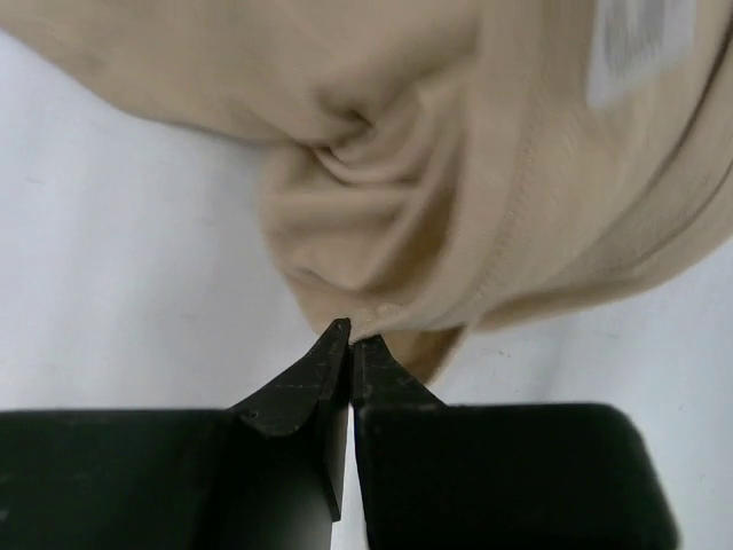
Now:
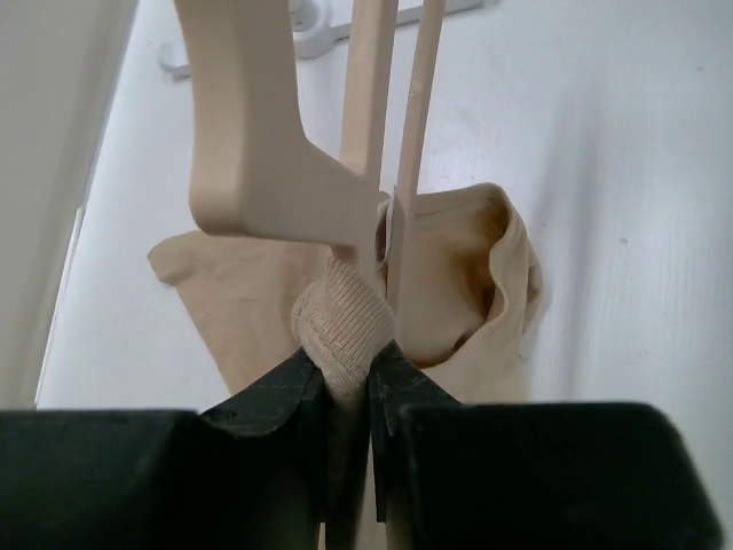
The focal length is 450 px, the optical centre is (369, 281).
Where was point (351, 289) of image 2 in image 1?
moved
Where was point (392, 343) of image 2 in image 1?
on the gripper
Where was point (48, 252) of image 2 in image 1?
out of view
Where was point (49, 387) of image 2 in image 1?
out of view
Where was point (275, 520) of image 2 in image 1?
on the gripper
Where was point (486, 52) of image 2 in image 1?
out of view
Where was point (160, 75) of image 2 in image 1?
out of view
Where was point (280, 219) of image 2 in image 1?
moved
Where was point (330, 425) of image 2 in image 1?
on the gripper
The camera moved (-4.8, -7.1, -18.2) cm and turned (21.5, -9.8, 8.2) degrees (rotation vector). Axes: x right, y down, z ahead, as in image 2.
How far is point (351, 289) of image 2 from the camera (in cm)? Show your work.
Match in image 1: it moved, so can't triangulate
Depth by eye: about 10.6 cm
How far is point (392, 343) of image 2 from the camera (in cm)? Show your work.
Match in image 1: it moves with the camera, so can't triangulate
Depth by eye: about 11.7 cm
